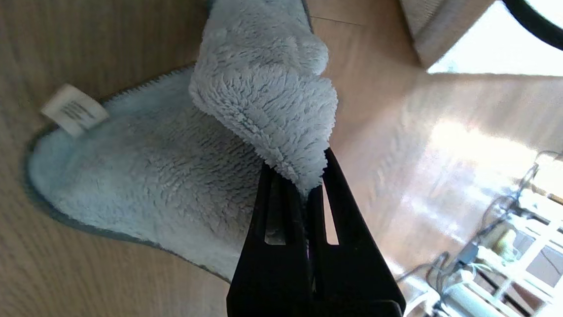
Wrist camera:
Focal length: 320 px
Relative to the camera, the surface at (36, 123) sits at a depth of 6.7 in.
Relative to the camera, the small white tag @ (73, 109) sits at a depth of 7.0 in.
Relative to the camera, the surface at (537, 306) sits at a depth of 46.4 in.
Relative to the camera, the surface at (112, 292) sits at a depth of 10.2 in.
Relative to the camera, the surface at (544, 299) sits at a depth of 45.8 in.
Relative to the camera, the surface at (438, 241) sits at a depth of 33.6 in.
